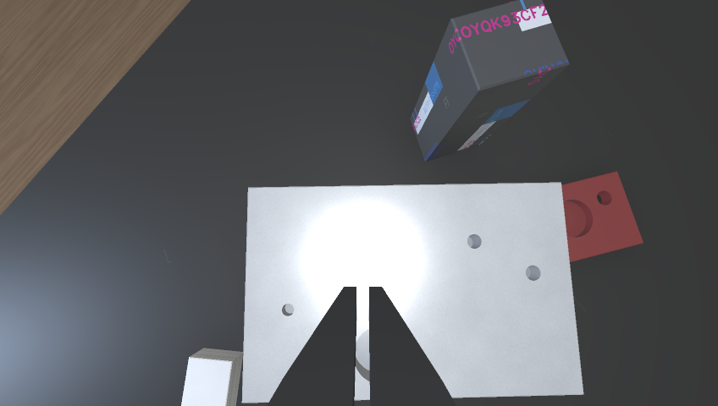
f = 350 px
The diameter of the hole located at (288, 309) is 0.6 centimetres.
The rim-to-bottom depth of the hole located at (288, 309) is 0.8 centimetres.
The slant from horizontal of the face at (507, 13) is 0°.
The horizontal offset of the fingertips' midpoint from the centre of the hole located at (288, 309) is 3.8 centimetres.
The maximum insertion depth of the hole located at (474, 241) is 1.4 centimetres.
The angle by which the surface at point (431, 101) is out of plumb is 0°.
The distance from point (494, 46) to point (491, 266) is 10.4 centimetres.
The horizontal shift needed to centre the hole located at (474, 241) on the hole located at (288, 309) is 10.1 centimetres.
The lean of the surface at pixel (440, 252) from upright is 90°.
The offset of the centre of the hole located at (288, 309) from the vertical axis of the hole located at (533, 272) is 12.5 centimetres.
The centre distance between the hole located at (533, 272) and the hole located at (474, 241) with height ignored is 3.3 centimetres.
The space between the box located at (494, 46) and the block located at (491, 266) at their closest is 2.8 centimetres.
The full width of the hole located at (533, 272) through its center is 0.8 centimetres.
